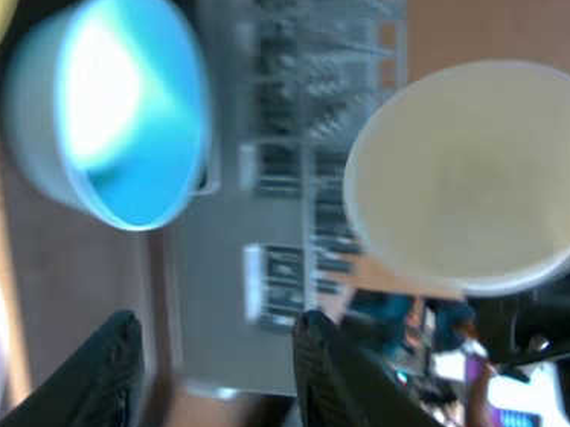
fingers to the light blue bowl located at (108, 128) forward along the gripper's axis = 19.6 cm
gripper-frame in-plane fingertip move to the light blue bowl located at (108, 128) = left 6.2 cm, down 3.8 cm
